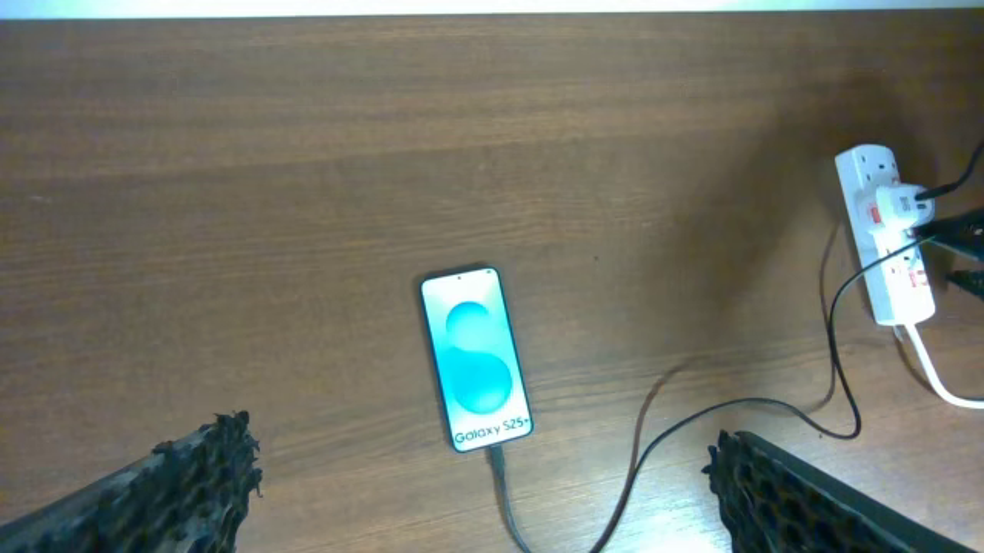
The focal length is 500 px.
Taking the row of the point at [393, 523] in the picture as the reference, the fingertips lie above it.
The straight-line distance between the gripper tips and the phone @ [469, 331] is 14.4 in.
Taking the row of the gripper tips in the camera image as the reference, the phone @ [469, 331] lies above it.
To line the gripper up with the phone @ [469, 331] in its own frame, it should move 0.8 in left and 6.8 in down.
